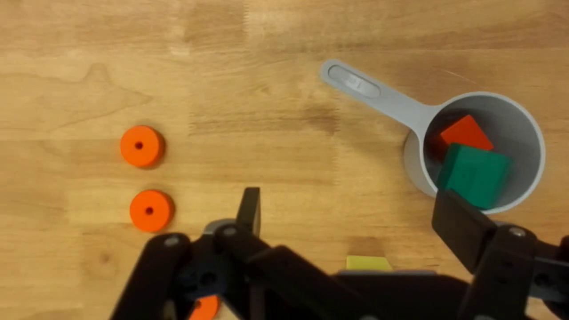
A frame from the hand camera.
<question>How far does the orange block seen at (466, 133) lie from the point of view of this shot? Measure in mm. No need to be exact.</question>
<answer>Roughly 251mm.</answer>
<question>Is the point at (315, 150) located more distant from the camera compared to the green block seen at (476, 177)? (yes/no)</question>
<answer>yes</answer>
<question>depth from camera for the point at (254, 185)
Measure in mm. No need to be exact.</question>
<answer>291mm, roughly.</answer>
